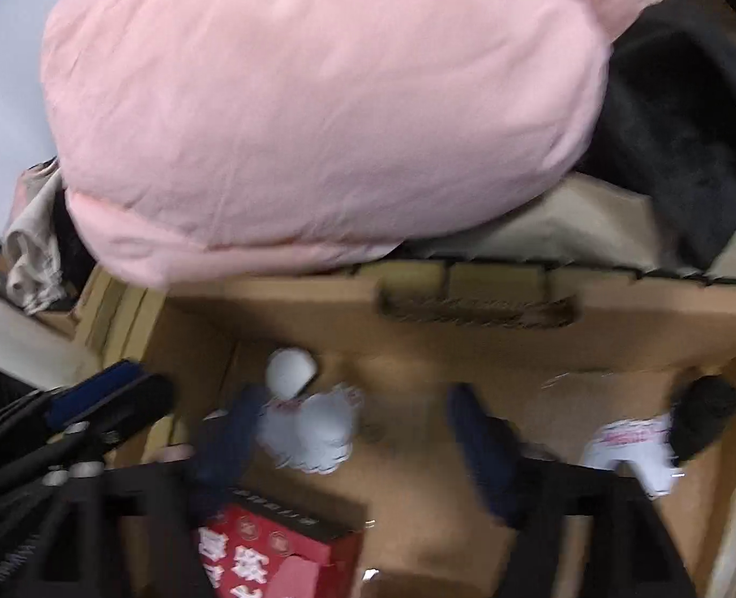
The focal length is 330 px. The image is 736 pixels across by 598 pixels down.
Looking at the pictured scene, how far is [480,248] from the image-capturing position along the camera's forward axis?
0.18 m

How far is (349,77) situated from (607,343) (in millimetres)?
128

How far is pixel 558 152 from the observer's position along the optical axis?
0.11m

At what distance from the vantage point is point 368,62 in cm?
7.9

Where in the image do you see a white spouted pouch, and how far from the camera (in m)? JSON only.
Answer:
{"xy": [313, 430], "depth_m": 0.160}

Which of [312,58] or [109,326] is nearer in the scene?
[312,58]

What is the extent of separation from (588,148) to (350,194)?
14.5 cm

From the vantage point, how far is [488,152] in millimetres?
100

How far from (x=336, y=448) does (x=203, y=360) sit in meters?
0.09

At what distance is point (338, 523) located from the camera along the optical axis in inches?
5.30

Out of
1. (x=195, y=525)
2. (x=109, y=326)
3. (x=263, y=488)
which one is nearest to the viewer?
(x=195, y=525)

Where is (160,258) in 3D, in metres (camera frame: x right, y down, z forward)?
(-0.130, -0.026, 0.177)

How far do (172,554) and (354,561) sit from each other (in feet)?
0.39

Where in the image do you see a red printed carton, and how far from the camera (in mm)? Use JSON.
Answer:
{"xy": [276, 564], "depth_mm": 103}

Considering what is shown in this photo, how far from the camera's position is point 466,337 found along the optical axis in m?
0.12

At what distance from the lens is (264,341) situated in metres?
0.18

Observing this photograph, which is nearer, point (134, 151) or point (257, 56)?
point (257, 56)

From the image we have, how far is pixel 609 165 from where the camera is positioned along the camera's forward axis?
0.14m

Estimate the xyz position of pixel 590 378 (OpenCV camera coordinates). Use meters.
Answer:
(0.106, 0.037, 0.127)

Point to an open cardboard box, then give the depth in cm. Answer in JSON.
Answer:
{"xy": [469, 344], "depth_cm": 12.8}
